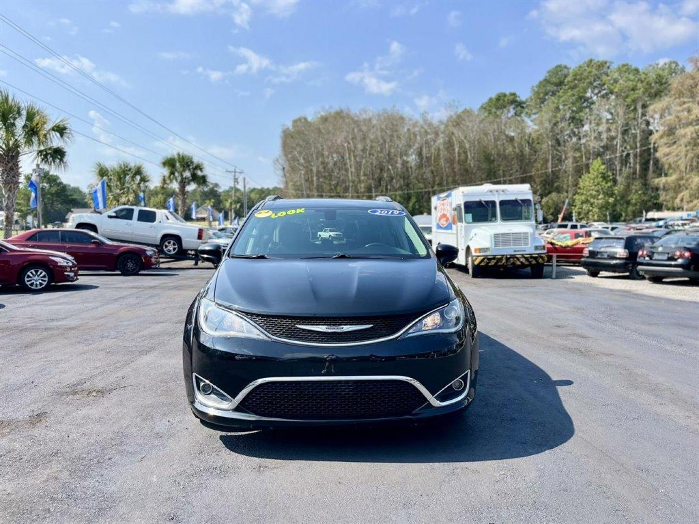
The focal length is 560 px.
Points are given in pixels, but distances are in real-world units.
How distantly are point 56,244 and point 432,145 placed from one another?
48.2 metres

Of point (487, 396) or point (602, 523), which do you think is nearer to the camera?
point (602, 523)

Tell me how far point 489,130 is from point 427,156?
7385 mm

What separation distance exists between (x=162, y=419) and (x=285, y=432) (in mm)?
973

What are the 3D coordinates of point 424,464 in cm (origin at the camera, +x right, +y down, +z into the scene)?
(45, 122, 335)

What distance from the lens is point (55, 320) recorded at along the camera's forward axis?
27.8 feet

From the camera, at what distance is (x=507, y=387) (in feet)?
16.1

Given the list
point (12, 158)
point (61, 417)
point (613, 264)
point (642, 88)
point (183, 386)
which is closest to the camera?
point (61, 417)

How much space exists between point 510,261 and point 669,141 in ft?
113

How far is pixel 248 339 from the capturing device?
3320 millimetres

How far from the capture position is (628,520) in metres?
2.73

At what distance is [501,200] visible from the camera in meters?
19.2

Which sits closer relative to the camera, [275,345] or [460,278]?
[275,345]

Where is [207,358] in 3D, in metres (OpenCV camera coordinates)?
(-0.86, 0.59, 3.39)

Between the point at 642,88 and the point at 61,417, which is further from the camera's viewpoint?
the point at 642,88

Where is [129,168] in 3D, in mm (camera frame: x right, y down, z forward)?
(-16175, -6902, 40969)

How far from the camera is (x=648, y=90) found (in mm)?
66188

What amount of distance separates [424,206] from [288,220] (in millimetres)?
55145

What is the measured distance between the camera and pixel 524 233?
1834 cm

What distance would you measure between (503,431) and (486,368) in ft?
5.71

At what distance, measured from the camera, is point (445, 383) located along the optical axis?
342cm

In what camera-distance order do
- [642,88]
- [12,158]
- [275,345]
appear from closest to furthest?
[275,345] → [12,158] → [642,88]

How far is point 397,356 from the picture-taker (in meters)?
3.27
